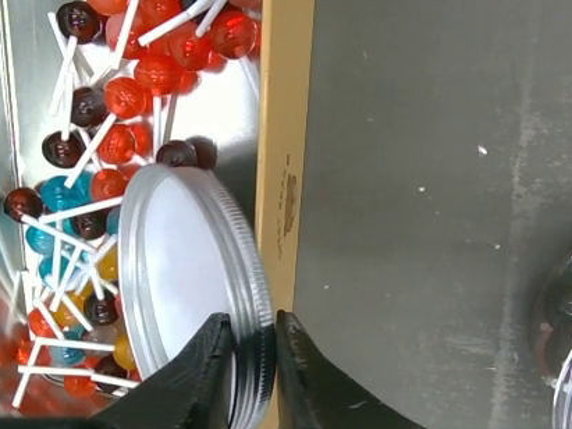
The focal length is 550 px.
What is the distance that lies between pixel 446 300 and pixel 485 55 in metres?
0.08

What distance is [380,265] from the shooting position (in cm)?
18.3

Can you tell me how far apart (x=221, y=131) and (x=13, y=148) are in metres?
0.09

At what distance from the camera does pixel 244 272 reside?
0.436ft

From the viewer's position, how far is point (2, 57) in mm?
196

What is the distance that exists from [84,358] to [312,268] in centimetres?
9.8

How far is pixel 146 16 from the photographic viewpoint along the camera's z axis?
17.0 centimetres

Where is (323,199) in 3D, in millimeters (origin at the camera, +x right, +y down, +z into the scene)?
(12, -5, 183)

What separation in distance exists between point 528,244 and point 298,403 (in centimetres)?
11.3

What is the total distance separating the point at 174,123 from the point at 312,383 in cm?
12.2

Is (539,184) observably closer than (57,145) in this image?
Yes

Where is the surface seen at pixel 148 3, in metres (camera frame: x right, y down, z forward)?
(-0.043, -0.065, 0.169)

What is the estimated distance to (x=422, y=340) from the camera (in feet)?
0.61

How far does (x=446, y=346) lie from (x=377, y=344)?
2.3 cm

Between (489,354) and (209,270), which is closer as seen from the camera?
(209,270)

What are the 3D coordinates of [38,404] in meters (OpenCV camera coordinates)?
(-0.100, 0.076, 0.207)

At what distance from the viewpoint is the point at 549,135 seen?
162 mm

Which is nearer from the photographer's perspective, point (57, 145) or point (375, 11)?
point (375, 11)

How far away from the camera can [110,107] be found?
0.18 m

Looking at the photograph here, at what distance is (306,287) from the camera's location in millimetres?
191

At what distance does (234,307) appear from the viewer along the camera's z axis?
0.430 ft
